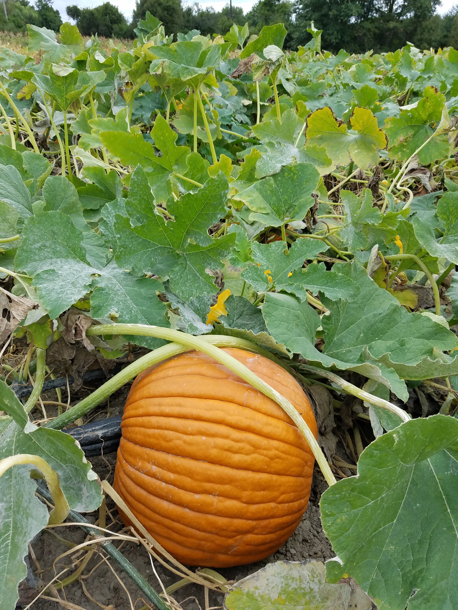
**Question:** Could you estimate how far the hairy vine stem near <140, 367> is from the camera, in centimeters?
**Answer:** 94.7 centimeters.

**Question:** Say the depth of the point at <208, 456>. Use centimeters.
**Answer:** 87.0 centimeters.

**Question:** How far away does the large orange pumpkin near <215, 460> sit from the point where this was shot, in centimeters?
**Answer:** 87.0 centimeters.

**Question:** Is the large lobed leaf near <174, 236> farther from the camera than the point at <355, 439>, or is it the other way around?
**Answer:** The point at <355, 439>.

